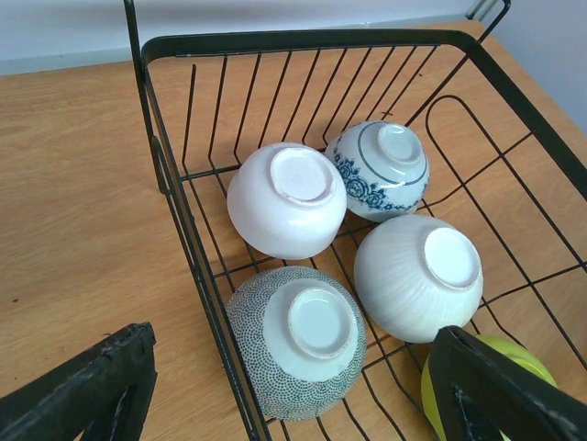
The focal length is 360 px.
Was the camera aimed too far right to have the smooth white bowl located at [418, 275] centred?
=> no
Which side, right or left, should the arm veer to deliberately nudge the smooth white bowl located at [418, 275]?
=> right
